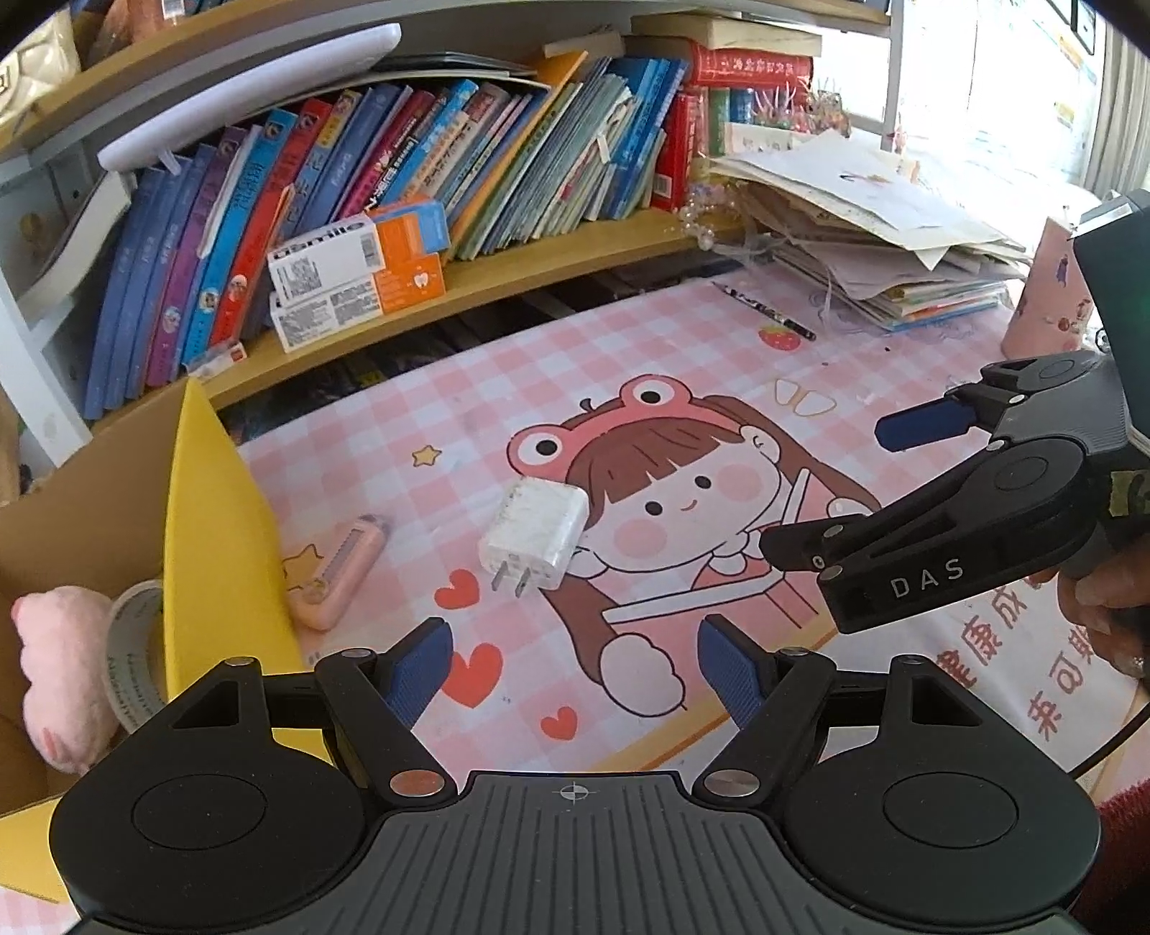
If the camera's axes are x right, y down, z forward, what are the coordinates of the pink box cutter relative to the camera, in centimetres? -13.0, 4.1, 27.2
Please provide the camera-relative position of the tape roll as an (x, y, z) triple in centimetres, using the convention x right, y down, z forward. -22.6, 8.5, 19.3
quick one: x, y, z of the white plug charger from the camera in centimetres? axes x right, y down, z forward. -2.2, 1.4, 27.2
